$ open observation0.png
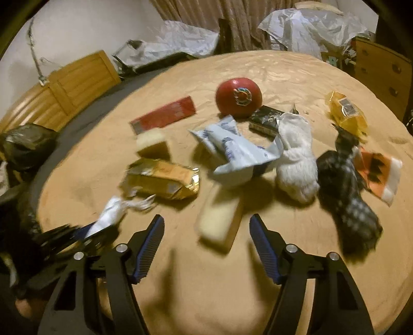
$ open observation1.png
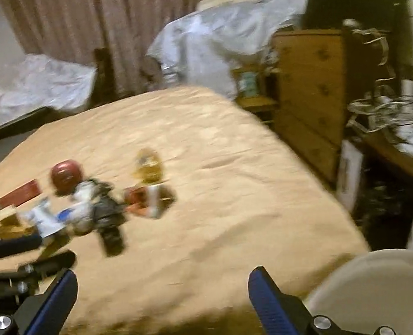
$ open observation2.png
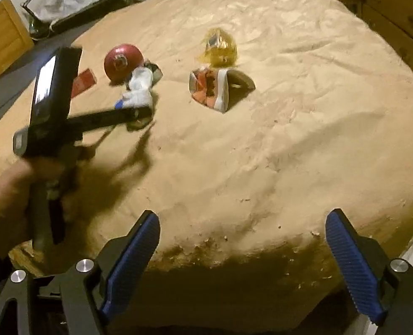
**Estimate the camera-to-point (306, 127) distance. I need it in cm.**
Roughly 24.5 centimeters.

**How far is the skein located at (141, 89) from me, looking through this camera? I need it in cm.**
34.1 centimeters, roughly.

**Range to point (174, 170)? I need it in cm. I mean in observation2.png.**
It's 26.9 centimeters away.

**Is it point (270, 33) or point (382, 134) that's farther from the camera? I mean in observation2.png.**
I think point (270, 33).

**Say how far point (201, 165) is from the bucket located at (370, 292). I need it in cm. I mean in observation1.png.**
Straight line: 38.2 centimeters.

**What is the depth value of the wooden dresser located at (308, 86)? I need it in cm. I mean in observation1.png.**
Roughly 135.7 centimeters from the viewpoint.

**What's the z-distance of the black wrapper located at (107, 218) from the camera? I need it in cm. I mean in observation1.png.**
The camera is 34.8 centimeters from the black wrapper located at (107, 218).

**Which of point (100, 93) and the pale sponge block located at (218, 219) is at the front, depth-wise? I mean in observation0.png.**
I'd say the pale sponge block located at (218, 219).

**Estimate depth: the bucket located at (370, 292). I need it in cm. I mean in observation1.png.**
22.8 centimeters.

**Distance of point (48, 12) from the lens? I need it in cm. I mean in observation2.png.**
Its depth is about 151.0 centimeters.

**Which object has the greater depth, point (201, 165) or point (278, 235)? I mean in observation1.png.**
Point (201, 165), by depth.

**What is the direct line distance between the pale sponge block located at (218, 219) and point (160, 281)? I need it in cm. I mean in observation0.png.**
That's roughly 8.4 centimeters.

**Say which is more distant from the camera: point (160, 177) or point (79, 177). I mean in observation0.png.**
The more distant is point (79, 177).

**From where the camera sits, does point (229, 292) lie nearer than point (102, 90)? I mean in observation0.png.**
yes

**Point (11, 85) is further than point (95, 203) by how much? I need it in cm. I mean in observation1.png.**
Around 142.9 centimeters, I think.

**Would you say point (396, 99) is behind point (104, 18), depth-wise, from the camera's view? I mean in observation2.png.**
no

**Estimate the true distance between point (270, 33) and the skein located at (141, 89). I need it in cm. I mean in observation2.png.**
~28.0 centimeters

